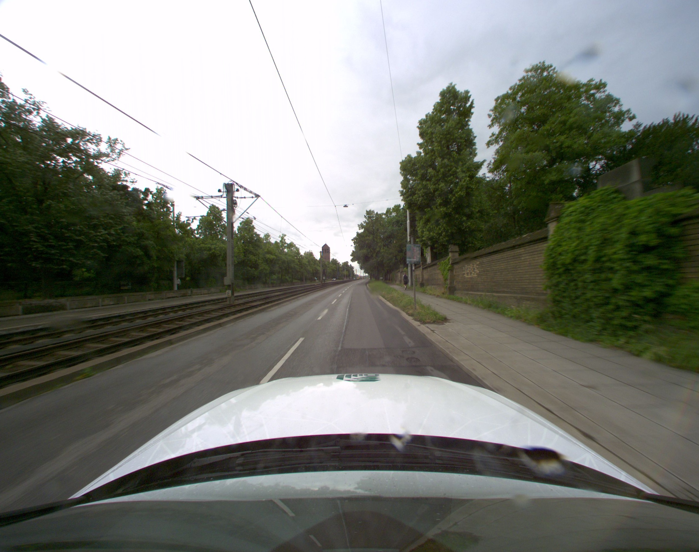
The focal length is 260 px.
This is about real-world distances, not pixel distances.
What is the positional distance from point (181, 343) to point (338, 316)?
5.78m

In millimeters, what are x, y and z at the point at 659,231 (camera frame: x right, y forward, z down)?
(4841, 4146, -678)

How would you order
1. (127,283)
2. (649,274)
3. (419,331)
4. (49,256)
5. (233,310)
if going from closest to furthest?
(649,274), (419,331), (233,310), (49,256), (127,283)

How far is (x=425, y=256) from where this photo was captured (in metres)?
24.2

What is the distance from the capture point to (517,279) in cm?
857

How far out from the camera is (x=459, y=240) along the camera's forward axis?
63.7 ft

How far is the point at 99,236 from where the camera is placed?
19.3 meters

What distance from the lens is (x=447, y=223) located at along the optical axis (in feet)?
61.9

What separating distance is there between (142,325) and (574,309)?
42.9ft

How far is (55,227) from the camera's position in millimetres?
19230

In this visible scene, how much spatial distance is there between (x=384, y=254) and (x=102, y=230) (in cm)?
3880

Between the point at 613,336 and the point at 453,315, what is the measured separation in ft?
14.9

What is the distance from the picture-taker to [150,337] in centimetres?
706

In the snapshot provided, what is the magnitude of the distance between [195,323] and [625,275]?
1128cm

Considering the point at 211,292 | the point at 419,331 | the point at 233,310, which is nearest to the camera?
the point at 419,331

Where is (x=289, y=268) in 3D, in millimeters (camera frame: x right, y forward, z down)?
(-16905, 67874, -1460)

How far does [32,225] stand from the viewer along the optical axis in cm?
1885

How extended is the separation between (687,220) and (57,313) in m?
27.1

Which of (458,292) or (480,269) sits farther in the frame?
(458,292)

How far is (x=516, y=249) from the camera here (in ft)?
28.1

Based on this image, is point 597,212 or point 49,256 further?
point 49,256

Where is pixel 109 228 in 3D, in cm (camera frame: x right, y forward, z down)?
(-1916, 2048, -356)

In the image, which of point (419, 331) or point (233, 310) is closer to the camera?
point (419, 331)
